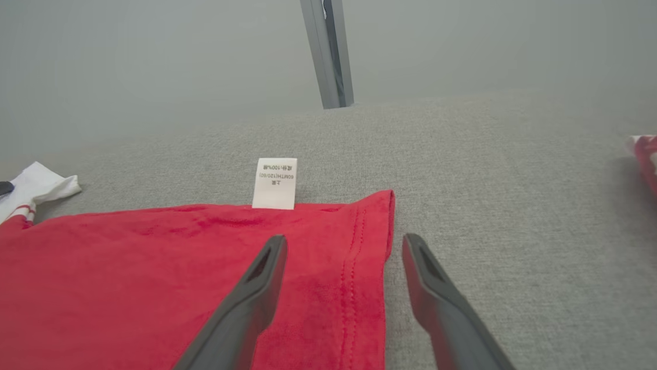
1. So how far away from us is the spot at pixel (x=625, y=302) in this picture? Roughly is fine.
The depth is 106 mm.
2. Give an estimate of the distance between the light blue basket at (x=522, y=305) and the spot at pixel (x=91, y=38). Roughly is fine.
I can't find the light blue basket in this picture.
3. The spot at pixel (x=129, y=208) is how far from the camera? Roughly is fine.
Looks like 216 mm.
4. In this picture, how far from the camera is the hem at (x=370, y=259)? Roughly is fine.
That's 125 mm.
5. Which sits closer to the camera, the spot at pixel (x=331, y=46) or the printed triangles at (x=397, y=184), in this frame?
I'd need a view that shows the printed triangles, and this one doesn't.
